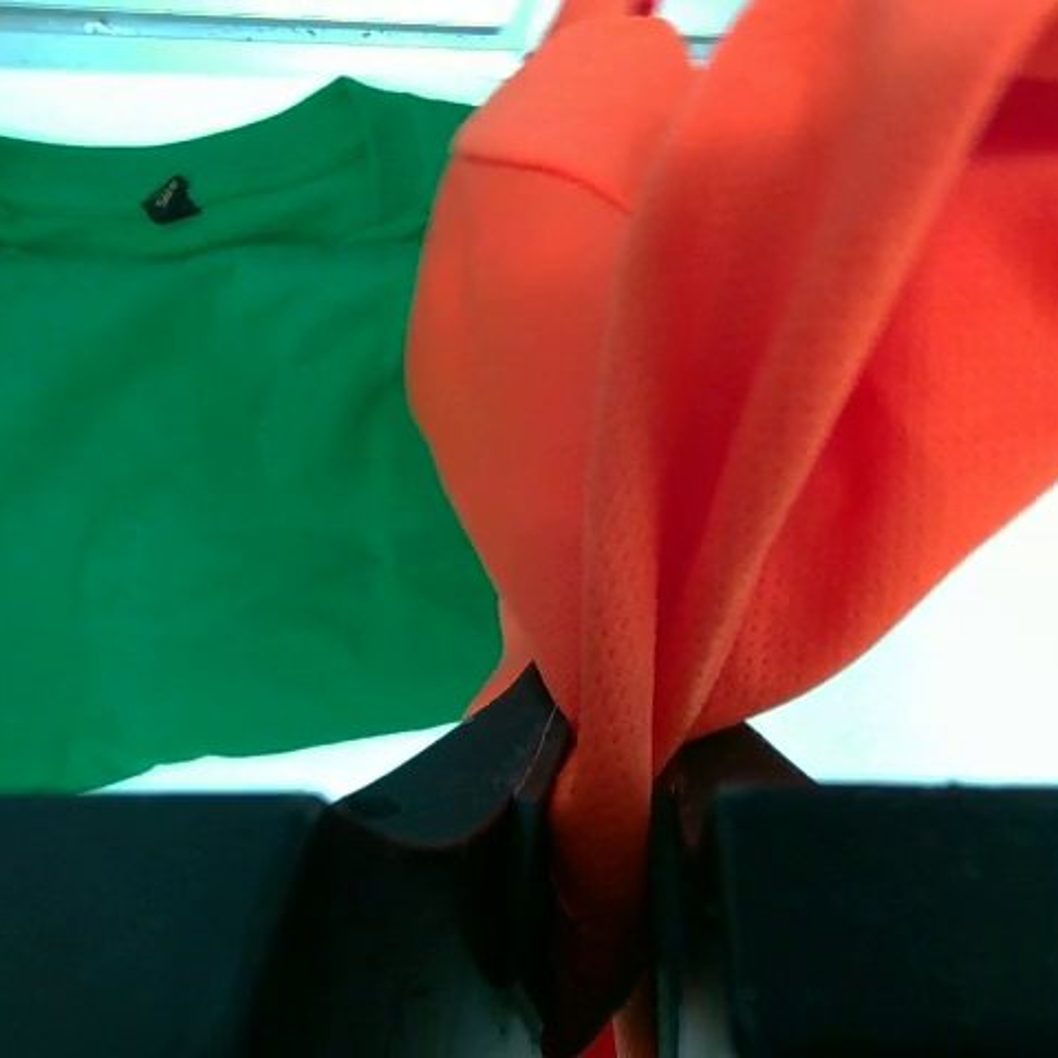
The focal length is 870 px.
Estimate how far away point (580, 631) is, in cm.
9.0
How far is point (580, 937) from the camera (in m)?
0.087
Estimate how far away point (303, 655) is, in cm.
31.6
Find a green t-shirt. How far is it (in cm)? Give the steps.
Position in the image: (217, 560)
Endpoints: (197, 141), (231, 752)
Size in pixels = sqrt((231 - 197)^2 + (752 - 141)^2) = 612 px
True size: about 22.2 cm
Depth = focal length * true size / size in pixels = 870 * 22.2 / 612 = 31.6 cm
